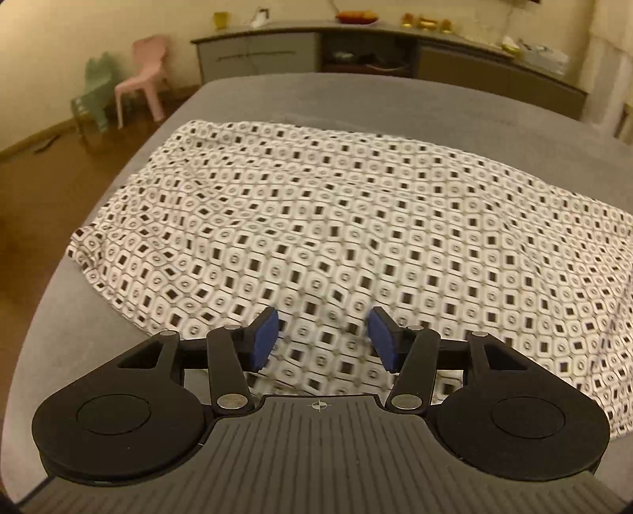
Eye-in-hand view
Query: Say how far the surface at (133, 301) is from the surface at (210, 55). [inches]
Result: approximately 63.5 inches
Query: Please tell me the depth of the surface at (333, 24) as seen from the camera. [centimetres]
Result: approximately 124.7 centimetres
